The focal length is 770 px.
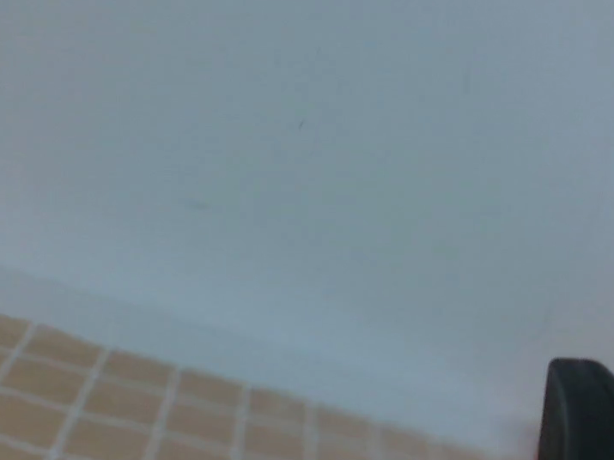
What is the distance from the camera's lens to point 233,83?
1.714 ft

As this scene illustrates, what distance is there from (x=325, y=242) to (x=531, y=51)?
199 mm

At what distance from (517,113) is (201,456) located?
0.30 metres

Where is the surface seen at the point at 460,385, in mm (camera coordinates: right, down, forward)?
(124, 126, 620)

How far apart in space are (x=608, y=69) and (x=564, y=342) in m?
0.22

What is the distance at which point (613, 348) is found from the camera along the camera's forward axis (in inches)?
23.83

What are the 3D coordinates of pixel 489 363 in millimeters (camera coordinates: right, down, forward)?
(146, 107, 613)

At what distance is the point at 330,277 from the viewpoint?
22.99 inches

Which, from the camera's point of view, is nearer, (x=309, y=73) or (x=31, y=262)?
(x=309, y=73)

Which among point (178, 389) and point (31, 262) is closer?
point (178, 389)

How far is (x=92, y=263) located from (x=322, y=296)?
0.555ft

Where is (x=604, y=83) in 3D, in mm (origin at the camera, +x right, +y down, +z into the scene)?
(203, -100, 516)

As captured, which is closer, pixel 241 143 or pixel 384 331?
pixel 241 143

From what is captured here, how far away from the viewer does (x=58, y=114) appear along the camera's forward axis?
1.750 feet

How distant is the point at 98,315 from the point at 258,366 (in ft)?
0.39

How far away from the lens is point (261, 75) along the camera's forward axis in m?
0.52

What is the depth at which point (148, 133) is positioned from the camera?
0.54 meters

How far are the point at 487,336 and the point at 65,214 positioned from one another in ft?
1.08

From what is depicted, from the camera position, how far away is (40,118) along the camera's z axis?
0.54 meters

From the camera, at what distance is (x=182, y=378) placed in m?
0.53

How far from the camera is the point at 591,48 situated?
506 millimetres
